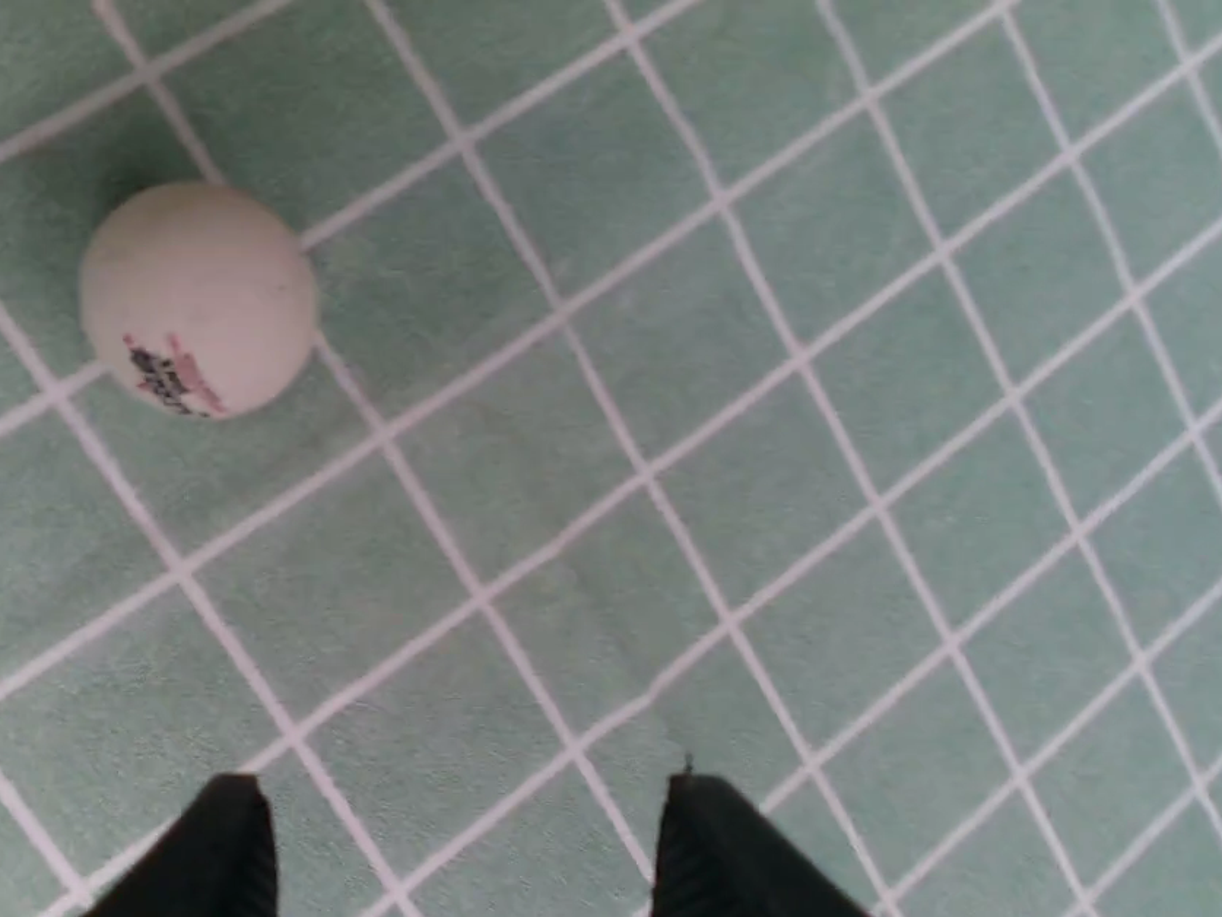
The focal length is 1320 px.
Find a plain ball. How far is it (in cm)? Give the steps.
Position in the image: (200, 311)
Opposite edges: (81, 301), (316, 301)
Size in pixels = 316 - 81 = 235 px
Physical size: about 3.8 cm
Distance = focal length * physical size / size in pixels = 1320 * 3.8 / 235 = 21.3 cm
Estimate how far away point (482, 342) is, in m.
0.27
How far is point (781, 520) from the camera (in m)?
0.30
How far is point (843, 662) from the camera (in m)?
0.31
